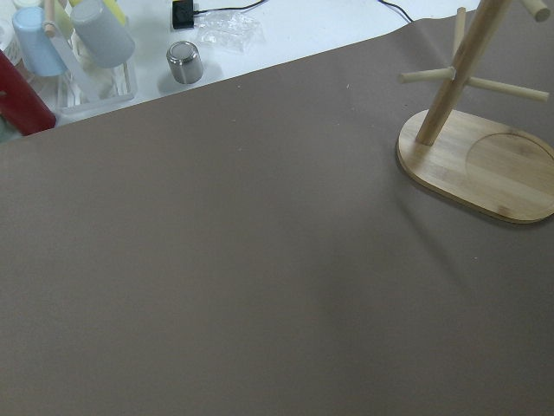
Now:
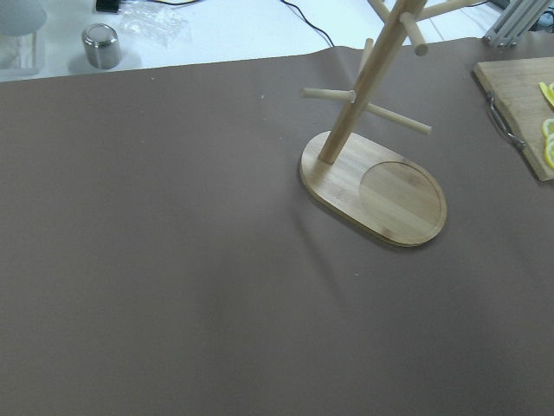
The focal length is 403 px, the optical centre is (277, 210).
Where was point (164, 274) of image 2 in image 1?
[279, 275]
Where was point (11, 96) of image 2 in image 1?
[118, 124]
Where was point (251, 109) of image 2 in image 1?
[338, 101]
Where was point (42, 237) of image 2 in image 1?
[165, 250]
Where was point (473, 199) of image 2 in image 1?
out of view
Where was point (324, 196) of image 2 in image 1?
[427, 179]
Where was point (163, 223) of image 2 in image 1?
[270, 225]
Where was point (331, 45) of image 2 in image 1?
[408, 20]
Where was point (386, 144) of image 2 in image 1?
[488, 115]
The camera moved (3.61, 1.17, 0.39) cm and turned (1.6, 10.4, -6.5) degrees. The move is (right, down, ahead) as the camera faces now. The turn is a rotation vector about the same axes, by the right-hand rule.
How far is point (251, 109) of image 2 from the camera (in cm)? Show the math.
Match in image 1: (338, 101)
Lens distortion: small
With the camera's turn undone = (338, 101) rotated by (-1.6, -10.4, 6.5) degrees = (275, 118)
Disparity in x = 275 - 251 = 24 px
Pixels from centre = 275 - 277 = -2 px
Depth = (focal length * move right - pixels from centre * move ahead) / disparity = (403 * 3.61 - (-2) * 0.39) / 24 = (1454.83 - (-0.78)) / 24 = 1455.61 / 24 = 60.7 cm
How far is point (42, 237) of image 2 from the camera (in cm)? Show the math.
Match in image 1: (165, 250)
Lens distortion: small
With the camera's turn undone = (165, 250) rotated by (-1.6, -10.4, 6.5) degrees = (76, 246)
Disparity in x = 76 - 42 = 34 px
Pixels from centre = 76 - 277 = -201 px
Depth = (focal length * move right - pixels from centre * move ahead) / disparity = (403 * 3.61 - (-201) * 0.39) / 34 = (1454.83 - (-78.39)) / 34 = 1533.22 / 34 = 45.1 cm
